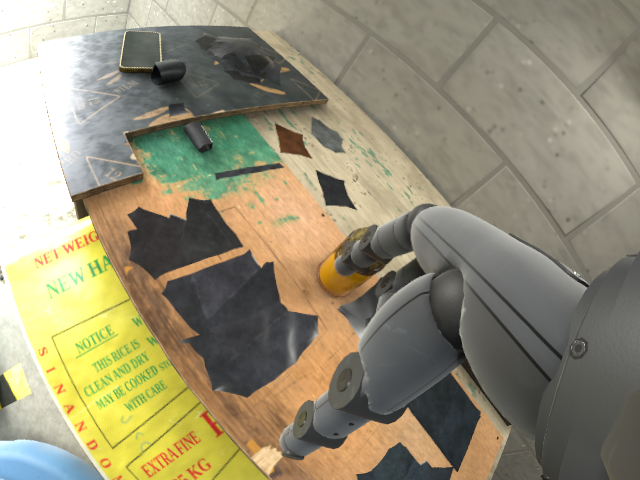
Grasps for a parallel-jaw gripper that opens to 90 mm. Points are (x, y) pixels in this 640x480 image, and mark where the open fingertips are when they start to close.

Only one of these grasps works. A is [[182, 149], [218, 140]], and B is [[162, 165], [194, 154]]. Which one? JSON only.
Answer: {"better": "A", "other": "misses"}

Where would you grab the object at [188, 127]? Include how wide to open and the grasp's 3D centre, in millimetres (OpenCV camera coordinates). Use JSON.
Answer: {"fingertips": [[183, 142], [210, 136]], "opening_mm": 46, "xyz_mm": [-176, -145, 414]}

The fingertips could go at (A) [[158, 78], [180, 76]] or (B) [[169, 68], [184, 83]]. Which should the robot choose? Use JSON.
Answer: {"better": "B", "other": "too_narrow"}

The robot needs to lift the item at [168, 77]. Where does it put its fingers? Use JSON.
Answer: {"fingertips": [[146, 81], [191, 74]]}

